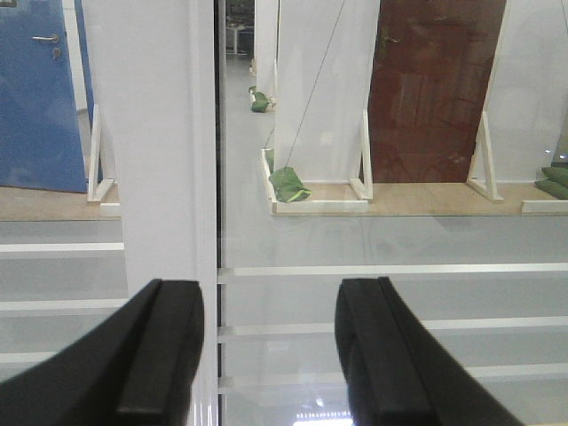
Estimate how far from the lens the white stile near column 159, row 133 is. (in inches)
13.5 inches
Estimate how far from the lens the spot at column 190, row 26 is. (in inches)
12.1 inches
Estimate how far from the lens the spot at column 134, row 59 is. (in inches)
12.6 inches
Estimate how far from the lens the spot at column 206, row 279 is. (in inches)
15.8 inches
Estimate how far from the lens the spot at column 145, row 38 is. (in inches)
12.3 inches
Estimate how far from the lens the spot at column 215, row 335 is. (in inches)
16.3 inches
